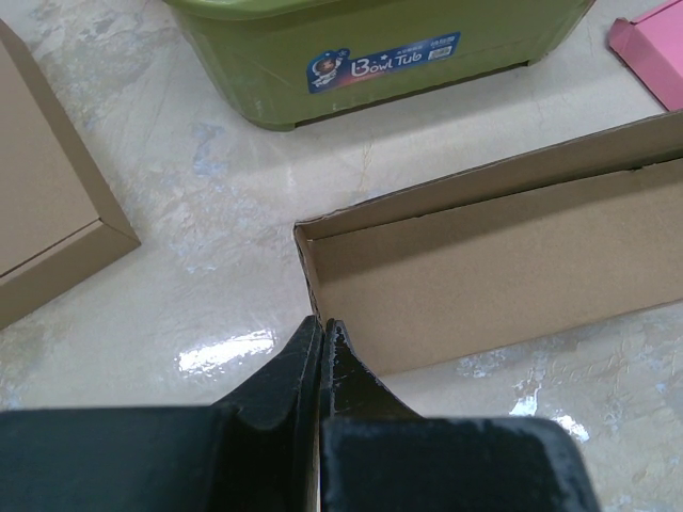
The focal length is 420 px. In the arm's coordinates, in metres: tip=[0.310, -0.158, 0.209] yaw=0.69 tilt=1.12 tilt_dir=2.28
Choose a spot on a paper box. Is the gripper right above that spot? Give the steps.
Paper box: pixel (648, 42)
Going straight down, the gripper lands at: (341, 356)
Offset right in the picture ≈ 0.284 m
Offset up in the picture ≈ 0.283 m
Picture right, in the arm's axes = (cos(yaw), sin(yaw)) = (cos(0.69), sin(0.69)) = (0.771, 0.637)
Picture up, in the arm's axes = (-sin(yaw), cos(yaw)) = (-0.637, 0.771)
Move = offset right · picture right + offset up · picture up = 0.284 · (0.771, 0.637) + 0.283 · (-0.637, 0.771) = (0.039, 0.399) m
Goal = tip + move = (0.310, -0.158) + (0.039, 0.399) = (0.349, 0.241) m
Length of the move = √(0.039² + 0.399²) = 0.401 m
Lined up (within 0.02 m)? 0.401 ≥ 0.02, so no
